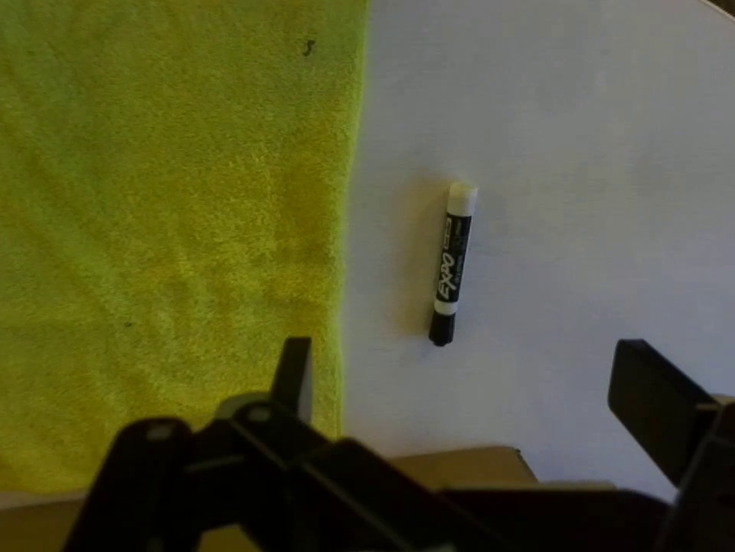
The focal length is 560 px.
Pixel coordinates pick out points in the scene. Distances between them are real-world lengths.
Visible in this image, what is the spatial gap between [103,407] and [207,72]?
0.801 feet

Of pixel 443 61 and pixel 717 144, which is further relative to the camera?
pixel 717 144

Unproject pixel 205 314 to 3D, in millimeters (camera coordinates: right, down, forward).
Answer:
(-109, 26, 377)

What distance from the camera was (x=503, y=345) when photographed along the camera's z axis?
0.434m

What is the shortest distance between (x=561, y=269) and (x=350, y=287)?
0.155 m

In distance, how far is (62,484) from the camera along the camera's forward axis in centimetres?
42.1

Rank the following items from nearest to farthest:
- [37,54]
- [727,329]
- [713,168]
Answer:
[37,54], [713,168], [727,329]

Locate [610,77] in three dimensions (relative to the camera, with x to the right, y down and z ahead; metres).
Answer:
(0.152, -0.124, 0.355)

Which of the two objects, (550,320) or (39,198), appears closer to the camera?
(39,198)

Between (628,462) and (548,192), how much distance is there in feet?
0.937

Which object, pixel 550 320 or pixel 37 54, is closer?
pixel 37 54

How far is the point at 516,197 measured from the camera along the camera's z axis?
1.248ft

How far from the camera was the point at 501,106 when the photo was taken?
1.158 ft

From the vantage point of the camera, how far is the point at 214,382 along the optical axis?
15.83 inches

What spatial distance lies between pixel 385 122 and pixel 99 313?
0.223 meters

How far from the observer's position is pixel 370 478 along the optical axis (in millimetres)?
88

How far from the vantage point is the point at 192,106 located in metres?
0.322

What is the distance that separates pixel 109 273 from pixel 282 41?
18.0 centimetres

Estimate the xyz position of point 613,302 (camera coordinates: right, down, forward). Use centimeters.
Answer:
(18.7, 2.0, 43.1)

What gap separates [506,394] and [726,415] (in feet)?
1.147

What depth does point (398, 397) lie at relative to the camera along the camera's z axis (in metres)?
0.444

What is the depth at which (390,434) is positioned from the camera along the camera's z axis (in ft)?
1.510

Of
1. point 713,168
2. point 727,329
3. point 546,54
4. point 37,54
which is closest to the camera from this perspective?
point 37,54
